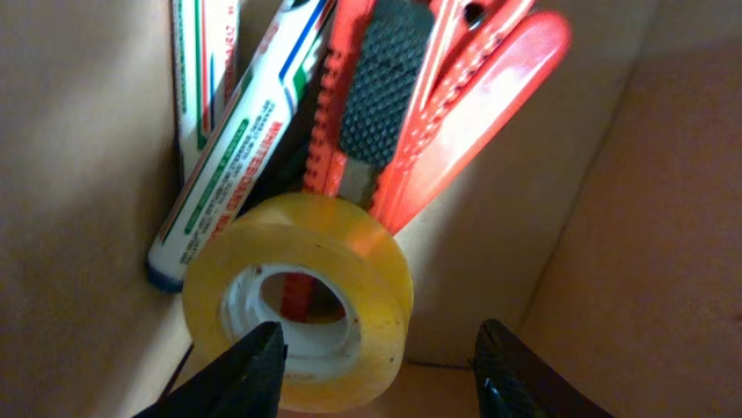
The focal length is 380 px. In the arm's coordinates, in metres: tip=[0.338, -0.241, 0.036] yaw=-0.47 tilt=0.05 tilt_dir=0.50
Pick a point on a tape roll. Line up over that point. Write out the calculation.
Tape roll: at (305, 233)
Going straight down, the gripper lands at: (370, 342)
Offset right in the picture ≈ -0.015 m
Offset up in the picture ≈ 0.031 m
Picture right, in the arm's axes = (cos(yaw), sin(yaw)) = (cos(-0.47), sin(-0.47)) = (0.892, -0.453)
Picture up, in the arm's axes = (-sin(yaw), cos(yaw)) = (0.453, 0.892)
Move = offset right * picture right + offset up * picture up = -0.015 * (0.892, -0.453) + 0.031 * (0.453, 0.892) = (0.001, 0.034) m
New position = tip + move = (0.338, -0.241) + (0.001, 0.034) = (0.339, -0.207) m
Distance to move = sqrt(0.001^2 + 0.034^2) = 0.034 m
Lined up before moving (within 0.02 m)? 0.034 >= 0.02, so no
